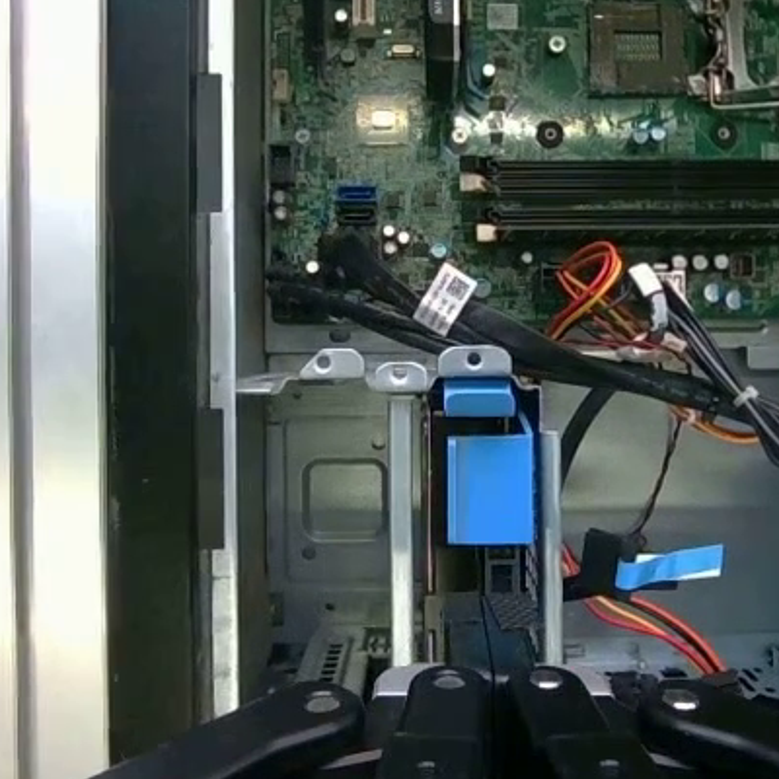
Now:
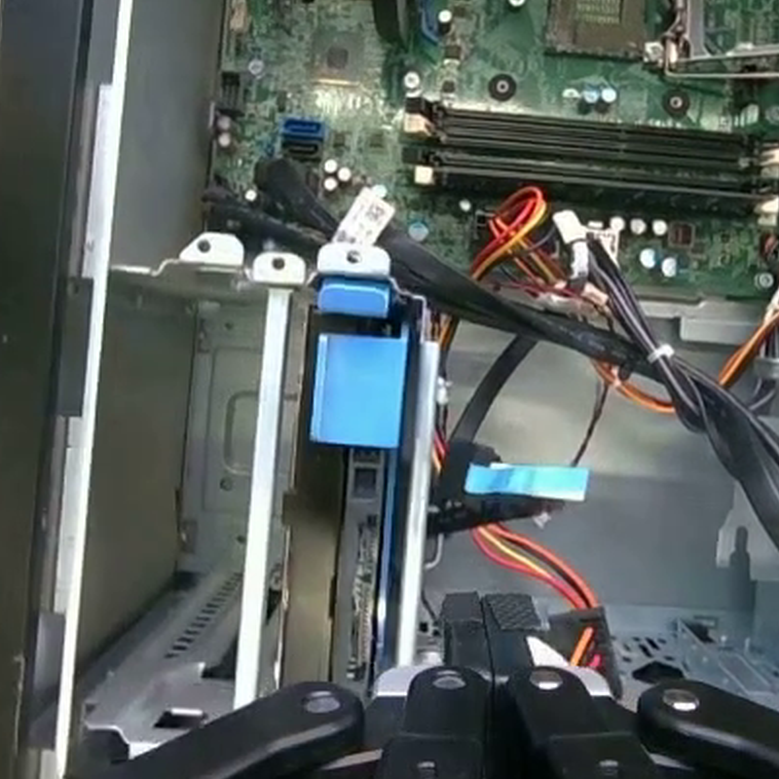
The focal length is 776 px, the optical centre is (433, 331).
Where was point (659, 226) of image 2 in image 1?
[720, 261]
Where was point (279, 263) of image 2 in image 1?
[400, 373]
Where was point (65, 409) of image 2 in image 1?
[207, 543]
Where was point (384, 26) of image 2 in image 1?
[437, 90]
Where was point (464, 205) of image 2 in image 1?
[526, 257]
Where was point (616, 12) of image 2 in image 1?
[656, 49]
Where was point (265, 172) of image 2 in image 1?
[330, 247]
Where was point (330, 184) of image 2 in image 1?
[389, 248]
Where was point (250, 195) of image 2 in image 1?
[311, 267]
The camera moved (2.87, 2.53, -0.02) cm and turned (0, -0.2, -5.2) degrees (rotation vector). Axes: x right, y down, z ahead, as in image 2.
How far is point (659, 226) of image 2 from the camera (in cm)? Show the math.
Same point in image 1: (720, 261)
Lens distortion: small
Without the rotation = (720, 261) rotated by (0, 0.2, 5.2) degrees = (728, 287)
Shift in x = 728 - 659 = 69 px
Pixels from centre = 728 - 433 = 295 px
Depth = (focal length * move right - pixels from centre * move ahead) / shift = (776 * 2.87 - 295 * (-0.02)) / 69 = (2227.12 - (-5.9)) / 69 = 2233.02 / 69 = 32.4 cm
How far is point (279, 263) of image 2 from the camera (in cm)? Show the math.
Same point in image 1: (400, 373)
Lens distortion: small
Without the rotation = (400, 373) rotated by (0, 0.2, 5.2) degrees = (399, 370)
Shift in x = 399 - 279 = 120 px
Pixels from centre = 399 - 433 = -34 px
Depth = (focal length * move right - pixels from centre * move ahead) / shift = (776 * 2.87 - (-34) * (-0.02)) / 120 = (2227.12 - 0.68) / 120 = 2226.44 / 120 = 18.6 cm
